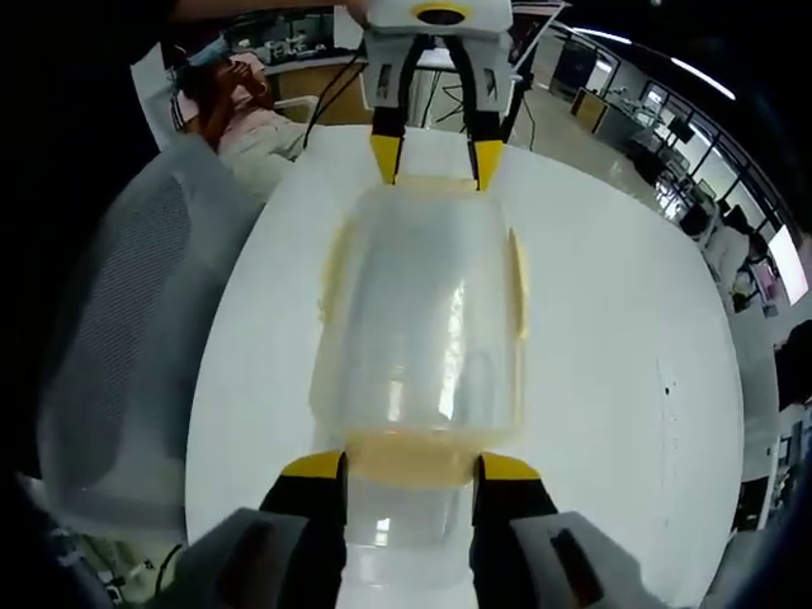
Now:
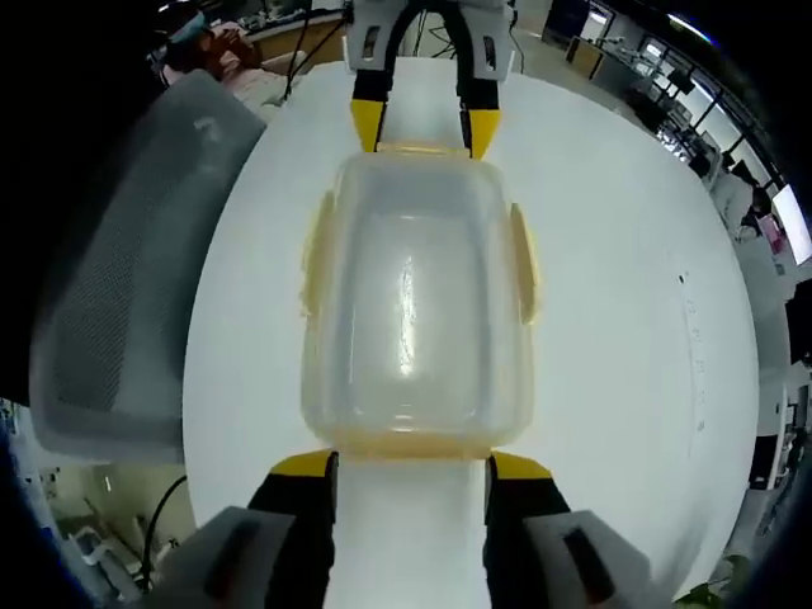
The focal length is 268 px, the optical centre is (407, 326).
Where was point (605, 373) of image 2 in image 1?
[568, 509]
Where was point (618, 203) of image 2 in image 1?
[615, 322]
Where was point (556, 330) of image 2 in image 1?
hidden
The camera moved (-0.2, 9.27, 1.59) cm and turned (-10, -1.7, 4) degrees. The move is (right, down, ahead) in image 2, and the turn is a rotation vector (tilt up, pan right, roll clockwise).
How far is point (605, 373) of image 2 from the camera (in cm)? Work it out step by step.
In image 1: (568, 509)
Lens distortion: too large to triangulate
Depth ~ 18.8 cm
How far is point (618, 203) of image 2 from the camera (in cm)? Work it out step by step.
In image 1: (615, 322)
Lens distortion: too large to triangulate
Depth ~ 24.3 cm
